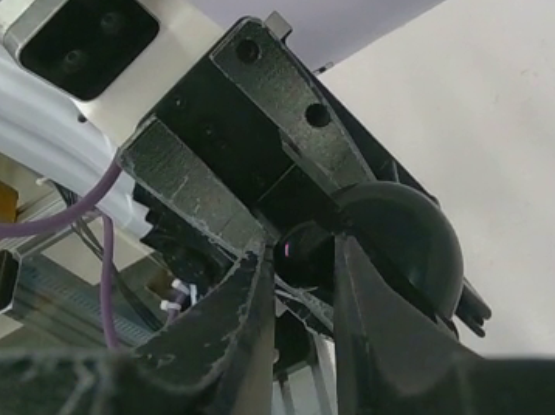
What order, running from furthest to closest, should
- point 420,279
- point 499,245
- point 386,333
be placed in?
point 499,245 → point 420,279 → point 386,333

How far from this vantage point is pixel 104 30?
0.20m

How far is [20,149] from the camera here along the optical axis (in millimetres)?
418

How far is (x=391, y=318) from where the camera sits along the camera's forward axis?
0.09 metres

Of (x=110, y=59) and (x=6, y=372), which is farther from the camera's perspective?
(x=110, y=59)

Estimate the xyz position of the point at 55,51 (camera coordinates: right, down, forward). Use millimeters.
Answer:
(-72, -51, 198)

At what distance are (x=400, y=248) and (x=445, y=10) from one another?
1.823 feet

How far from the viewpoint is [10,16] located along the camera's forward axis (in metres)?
0.19

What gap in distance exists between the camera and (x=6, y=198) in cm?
87.6

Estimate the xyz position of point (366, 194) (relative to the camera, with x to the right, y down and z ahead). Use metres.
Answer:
(0.023, -0.003, 0.156)

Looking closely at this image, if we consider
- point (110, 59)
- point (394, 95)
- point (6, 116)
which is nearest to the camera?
point (110, 59)

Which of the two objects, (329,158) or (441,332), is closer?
(441,332)

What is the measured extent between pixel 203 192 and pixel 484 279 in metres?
0.30

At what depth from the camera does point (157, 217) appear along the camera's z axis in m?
0.43

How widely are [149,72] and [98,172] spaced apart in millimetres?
189

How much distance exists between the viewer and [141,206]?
1.409 feet

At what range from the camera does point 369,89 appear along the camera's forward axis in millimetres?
627

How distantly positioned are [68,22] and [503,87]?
0.44 m

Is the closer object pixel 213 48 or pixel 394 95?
pixel 213 48

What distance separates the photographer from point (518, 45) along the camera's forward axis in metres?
0.55

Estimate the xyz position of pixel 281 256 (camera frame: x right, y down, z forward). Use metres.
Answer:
(0.001, 0.011, 0.145)

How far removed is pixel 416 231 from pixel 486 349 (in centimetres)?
30.2

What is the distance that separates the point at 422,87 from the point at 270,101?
16.58 inches
